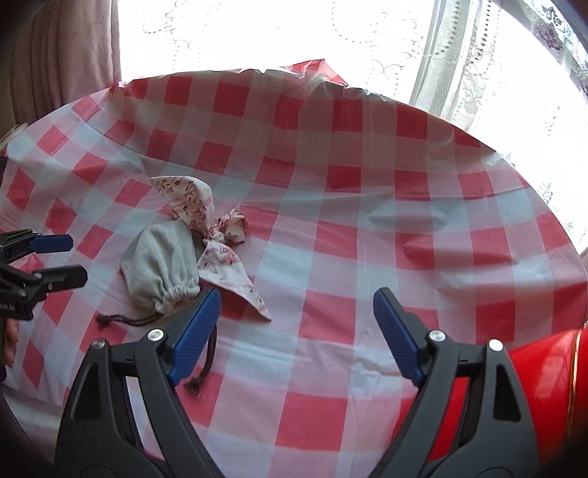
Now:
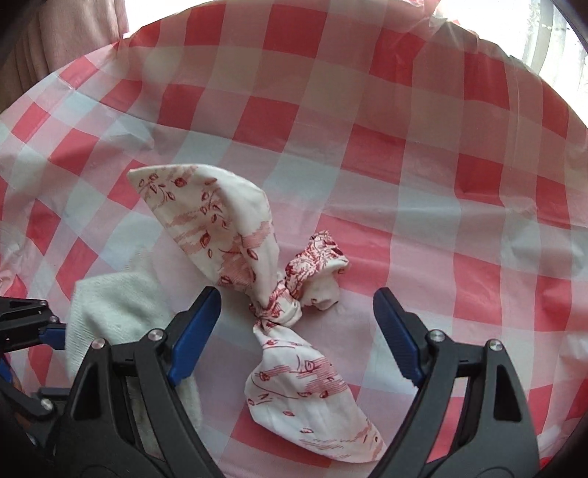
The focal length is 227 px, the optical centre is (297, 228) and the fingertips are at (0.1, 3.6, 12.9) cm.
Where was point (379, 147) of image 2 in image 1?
[278, 168]
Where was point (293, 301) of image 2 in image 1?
[220, 231]
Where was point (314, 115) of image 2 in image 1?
[241, 152]
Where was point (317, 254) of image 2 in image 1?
[231, 214]
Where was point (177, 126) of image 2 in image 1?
[159, 158]
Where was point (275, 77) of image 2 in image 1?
[219, 129]
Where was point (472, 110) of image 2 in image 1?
[336, 137]
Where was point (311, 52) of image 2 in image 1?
[240, 113]
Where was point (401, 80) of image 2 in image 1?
[290, 127]
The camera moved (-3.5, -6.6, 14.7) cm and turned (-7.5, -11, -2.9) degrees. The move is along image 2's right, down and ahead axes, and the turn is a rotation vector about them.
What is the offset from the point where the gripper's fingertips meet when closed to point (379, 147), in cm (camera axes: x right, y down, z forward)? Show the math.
Same point in image 1: (278, 168)
Lens distortion: too large to triangulate
Depth by eye ≈ 19.7 cm
Right of the camera ≈ 7.9 cm
Down from the camera ≈ -7.7 cm
From the fingertips = (right, down, depth) - fingertips = (7.9, -7.7, 19.7) - (0.1, 3.6, 12.9) = (7.8, -11.3, 6.8) cm
Between the fingers? no
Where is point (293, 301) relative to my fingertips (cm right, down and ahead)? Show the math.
Same point in image 1: (220, 231)
Lens distortion: small
Without the rotation = (220, 231) rotated by (7.5, 11, 2.9) degrees = (266, 199)
Disparity in y = 199 - 301 = -102 px
Pixels from centre = 199 - 228 = -29 px
Depth = (focal length · move down - pixels from centre · move ahead) / disparity = (227 · (-6.6) - (-29) · 14.7) / (-102) = (-1498.2 - (-426.3)) / (-102) = -1071.9 / (-102) = 10.5 cm
Right of the camera = (x - centre x) · depth / focal length = (293 - 297) · 10.5 / 227 = -0.2 cm
Down from the camera = (y - centre y) · depth / focal length = (301 - 228) · 10.5 / 227 = 3.4 cm
From the fingertips = (right, down, depth) - fingertips = (-0.2, 3.4, 10.5) - (0.1, 3.6, 12.9) = (-0.3, -0.2, -2.4) cm
Between the fingers? yes
